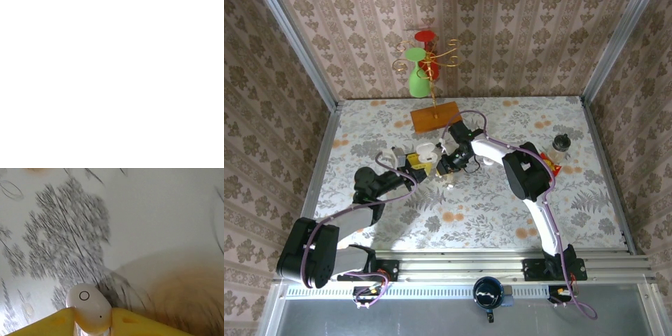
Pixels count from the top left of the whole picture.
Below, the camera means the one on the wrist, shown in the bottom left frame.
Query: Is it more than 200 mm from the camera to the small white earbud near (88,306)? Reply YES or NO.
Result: NO
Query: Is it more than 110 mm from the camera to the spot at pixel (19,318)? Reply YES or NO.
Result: YES
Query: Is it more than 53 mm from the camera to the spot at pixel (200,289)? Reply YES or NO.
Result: YES
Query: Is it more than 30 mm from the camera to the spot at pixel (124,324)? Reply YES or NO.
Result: YES
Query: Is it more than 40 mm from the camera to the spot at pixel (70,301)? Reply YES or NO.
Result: YES
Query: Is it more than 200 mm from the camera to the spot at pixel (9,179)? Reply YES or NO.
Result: NO
